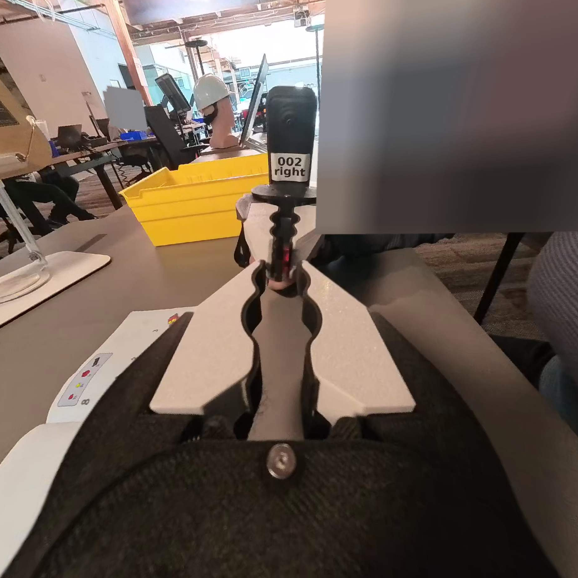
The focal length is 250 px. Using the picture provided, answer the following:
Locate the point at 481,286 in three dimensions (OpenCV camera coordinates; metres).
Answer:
(1.014, -0.012, 1.345)

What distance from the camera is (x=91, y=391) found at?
208 mm

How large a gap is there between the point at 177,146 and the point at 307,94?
2362 mm

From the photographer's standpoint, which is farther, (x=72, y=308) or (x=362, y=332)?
(x=72, y=308)

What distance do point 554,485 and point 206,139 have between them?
4323 millimetres

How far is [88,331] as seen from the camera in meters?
0.29

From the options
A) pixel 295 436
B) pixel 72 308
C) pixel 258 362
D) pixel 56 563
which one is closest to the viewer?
pixel 56 563

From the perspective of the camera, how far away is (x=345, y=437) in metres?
0.06

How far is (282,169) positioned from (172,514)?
274 mm

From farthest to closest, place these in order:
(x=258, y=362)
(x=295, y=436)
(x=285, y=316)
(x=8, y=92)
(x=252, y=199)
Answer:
(x=8, y=92), (x=285, y=316), (x=252, y=199), (x=295, y=436), (x=258, y=362)

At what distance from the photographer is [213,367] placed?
0.240ft

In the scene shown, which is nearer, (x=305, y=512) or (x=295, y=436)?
(x=305, y=512)

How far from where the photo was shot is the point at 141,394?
0.215 feet

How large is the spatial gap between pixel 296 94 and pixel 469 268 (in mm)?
1658

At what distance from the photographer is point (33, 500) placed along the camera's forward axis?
0.15m

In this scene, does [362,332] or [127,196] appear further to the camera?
[127,196]

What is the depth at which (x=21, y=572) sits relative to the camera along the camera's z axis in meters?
0.04

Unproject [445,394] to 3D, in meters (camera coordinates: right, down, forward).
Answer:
(0.041, 0.028, 0.068)

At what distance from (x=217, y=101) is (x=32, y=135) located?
1486mm

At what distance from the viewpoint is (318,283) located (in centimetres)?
11.2

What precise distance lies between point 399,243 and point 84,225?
0.73 metres

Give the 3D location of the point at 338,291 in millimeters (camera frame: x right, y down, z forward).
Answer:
(21, 1, 107)

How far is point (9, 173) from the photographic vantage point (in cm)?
35.2
